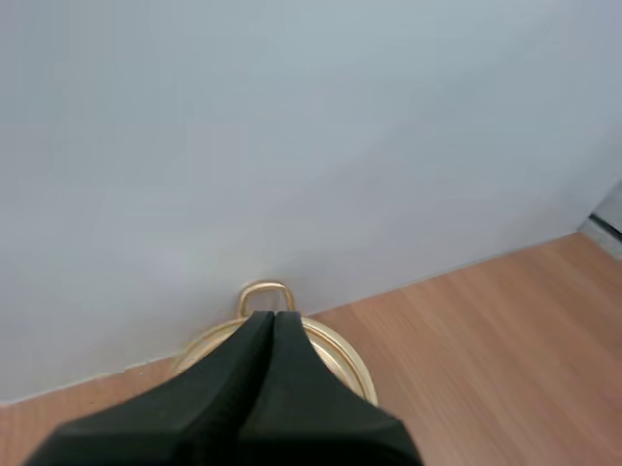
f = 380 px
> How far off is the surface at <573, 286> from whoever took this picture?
Roughly 0.563 m from the viewpoint.
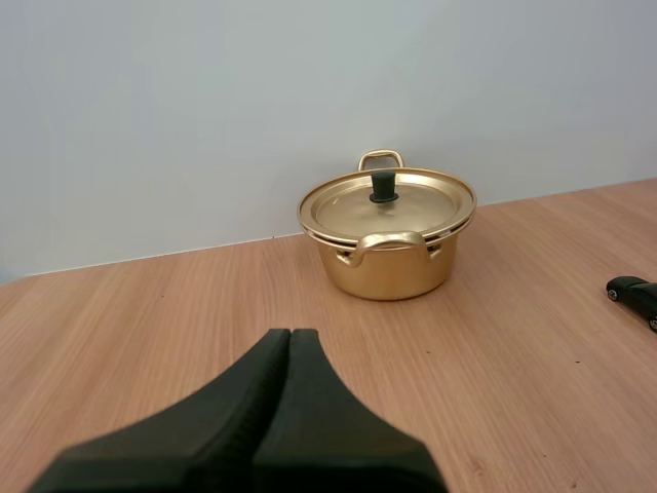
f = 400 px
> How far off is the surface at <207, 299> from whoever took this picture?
Roughly 0.400 m from the viewpoint.
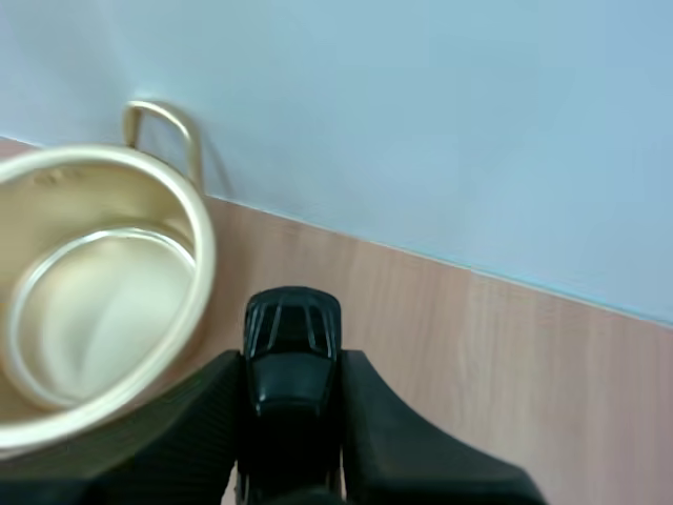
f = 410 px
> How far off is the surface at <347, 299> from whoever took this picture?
Roughly 0.276 m from the viewpoint.
